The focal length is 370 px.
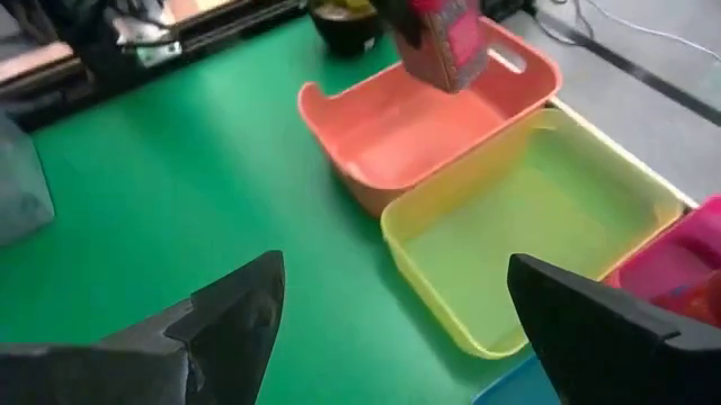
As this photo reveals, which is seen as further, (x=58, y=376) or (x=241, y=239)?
(x=241, y=239)

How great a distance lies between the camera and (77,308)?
0.319 metres

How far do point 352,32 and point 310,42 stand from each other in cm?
9.2

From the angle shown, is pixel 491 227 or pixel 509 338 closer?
pixel 509 338

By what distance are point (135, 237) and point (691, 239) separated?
490 millimetres

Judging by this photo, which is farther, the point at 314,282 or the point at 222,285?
the point at 314,282

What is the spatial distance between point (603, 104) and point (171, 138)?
1650 millimetres

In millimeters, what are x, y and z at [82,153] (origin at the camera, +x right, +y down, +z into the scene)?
(-328, -59, 416)

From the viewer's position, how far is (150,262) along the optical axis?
33.7 centimetres

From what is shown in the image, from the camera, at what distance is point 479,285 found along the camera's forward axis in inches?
11.74

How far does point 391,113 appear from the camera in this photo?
1.308 feet

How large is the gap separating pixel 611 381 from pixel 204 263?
32.8 cm

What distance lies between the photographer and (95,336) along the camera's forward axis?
11.98 inches

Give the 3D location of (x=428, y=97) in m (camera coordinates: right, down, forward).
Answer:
(0.069, -0.120, 0.408)

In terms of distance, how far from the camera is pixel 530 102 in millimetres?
342

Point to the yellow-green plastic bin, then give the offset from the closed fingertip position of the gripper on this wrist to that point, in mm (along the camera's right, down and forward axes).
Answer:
(530,214), offset (136, -10, 218)

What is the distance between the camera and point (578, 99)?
4.984ft

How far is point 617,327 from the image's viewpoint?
6.8 cm
